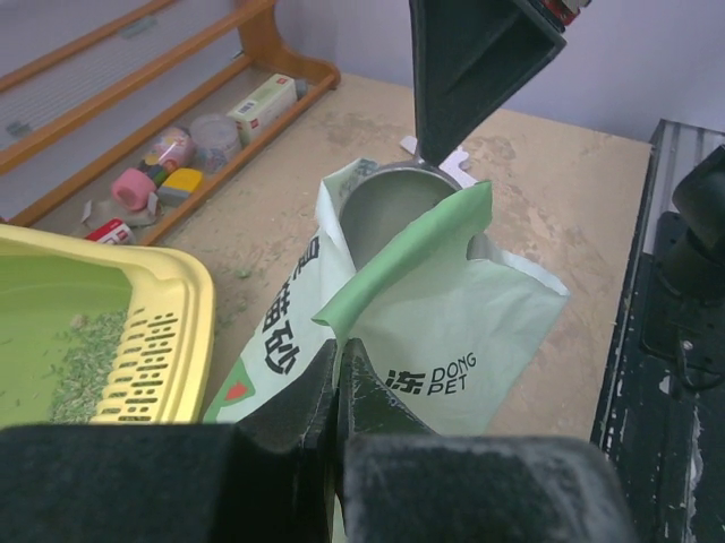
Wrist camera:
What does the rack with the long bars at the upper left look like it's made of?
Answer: Wood
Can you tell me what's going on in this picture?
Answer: Seen from between dark gripper fingers, an open, pale printed bag with a grey, rounded scoop-like object at its mouth stands near a yellow and green tub and a wooden rack with small items behind it.
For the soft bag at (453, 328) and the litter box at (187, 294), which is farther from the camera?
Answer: The litter box.
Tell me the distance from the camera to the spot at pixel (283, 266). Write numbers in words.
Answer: Fifty centimetres.
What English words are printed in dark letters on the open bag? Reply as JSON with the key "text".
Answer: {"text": "DONG PET"}
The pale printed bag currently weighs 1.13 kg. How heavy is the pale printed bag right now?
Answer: 1.13 kg
